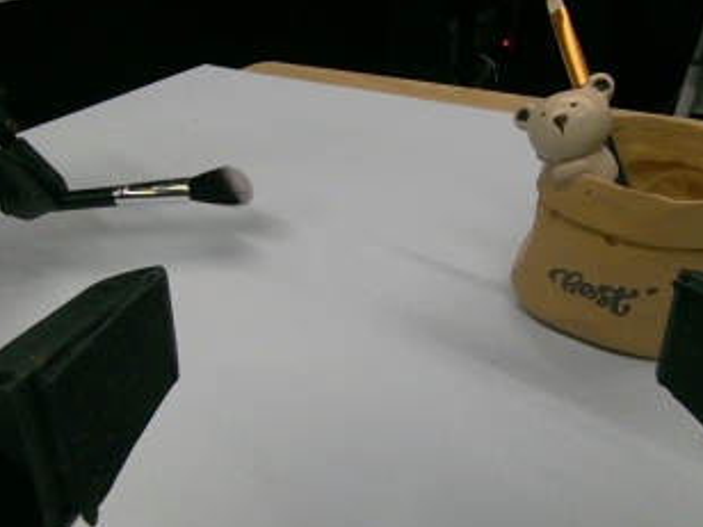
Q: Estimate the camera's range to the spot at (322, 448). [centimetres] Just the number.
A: 19
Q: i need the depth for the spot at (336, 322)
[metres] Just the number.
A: 0.24
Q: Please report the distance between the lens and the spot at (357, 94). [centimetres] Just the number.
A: 50
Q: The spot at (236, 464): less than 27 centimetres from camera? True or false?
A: true
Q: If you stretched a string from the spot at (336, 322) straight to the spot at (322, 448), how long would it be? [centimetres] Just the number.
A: 7
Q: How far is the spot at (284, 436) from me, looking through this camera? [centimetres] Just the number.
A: 19
